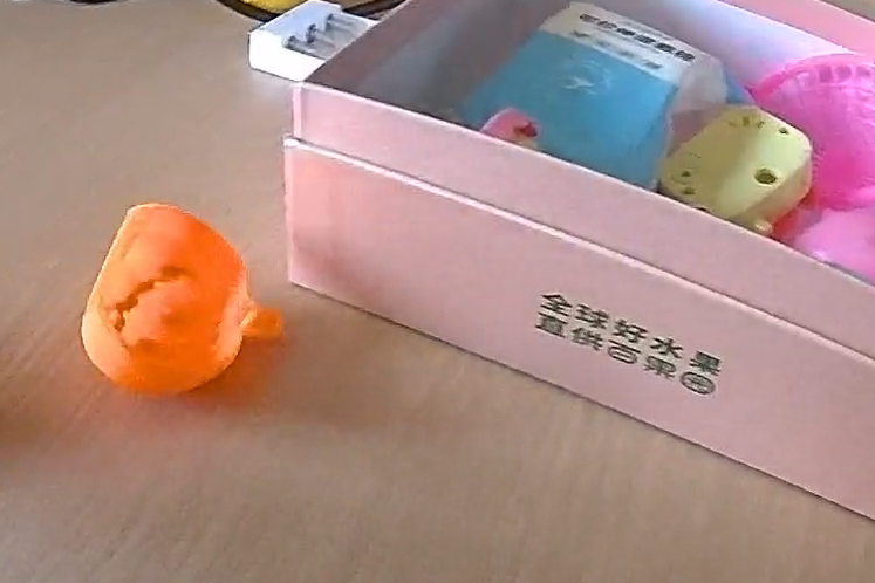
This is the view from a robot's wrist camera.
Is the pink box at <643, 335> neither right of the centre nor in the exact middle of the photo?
no
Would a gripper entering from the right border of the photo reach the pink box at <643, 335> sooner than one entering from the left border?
yes
